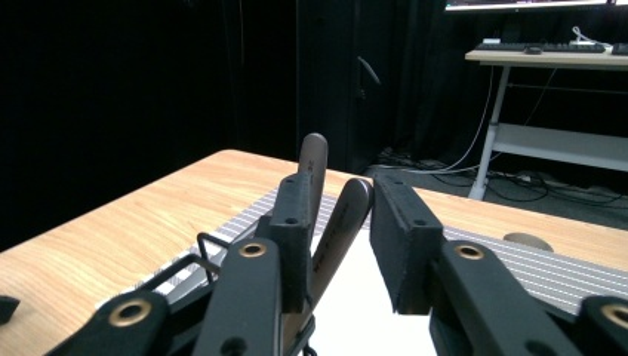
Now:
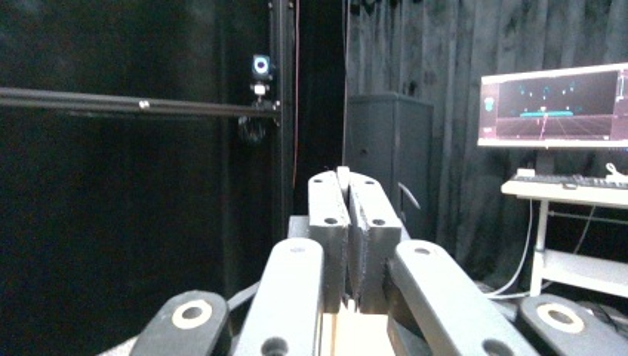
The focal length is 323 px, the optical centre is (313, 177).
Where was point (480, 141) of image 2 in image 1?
[449, 6]
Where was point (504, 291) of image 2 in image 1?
[456, 166]
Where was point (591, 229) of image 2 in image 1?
[544, 99]
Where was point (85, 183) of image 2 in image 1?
out of view
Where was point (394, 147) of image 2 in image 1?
[354, 12]
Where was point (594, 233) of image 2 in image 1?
[547, 103]
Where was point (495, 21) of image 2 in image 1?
out of view
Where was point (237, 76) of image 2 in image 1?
out of view
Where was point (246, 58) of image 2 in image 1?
out of view
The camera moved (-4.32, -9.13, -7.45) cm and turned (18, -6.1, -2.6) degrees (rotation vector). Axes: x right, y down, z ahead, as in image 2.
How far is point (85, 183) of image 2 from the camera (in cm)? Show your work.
Match in image 1: out of view, so can't triangulate
Depth by eye ≈ 102.3 cm
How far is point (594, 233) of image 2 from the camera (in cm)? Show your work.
Match in image 1: (547, 103)
Lens distortion: small
Corrected for the turn = (547, 103) rotated by (-18, 6.1, 2.6) degrees = (600, 216)
Disparity in y = 216 − 233 = -17 px
Pixels from centre = 216 − 177 = 39 px
Depth = (focal length × move down − pixels from centre × move ahead) / disparity = (323 × (-9.13) − 39 × (-7.45)) / (-17) = (-2948.99 − (-290.55)) / (-17) = -2658.44 / (-17) = 156.4 cm
